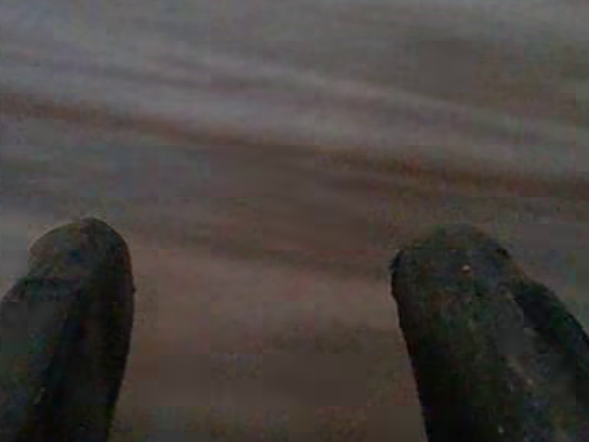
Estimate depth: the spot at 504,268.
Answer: about 85 millimetres
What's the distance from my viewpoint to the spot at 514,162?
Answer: about 177 millimetres
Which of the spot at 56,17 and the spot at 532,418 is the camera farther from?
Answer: the spot at 56,17
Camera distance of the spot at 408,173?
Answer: about 165 millimetres
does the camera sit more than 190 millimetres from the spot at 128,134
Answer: nope
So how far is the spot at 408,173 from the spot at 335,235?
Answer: about 31 millimetres
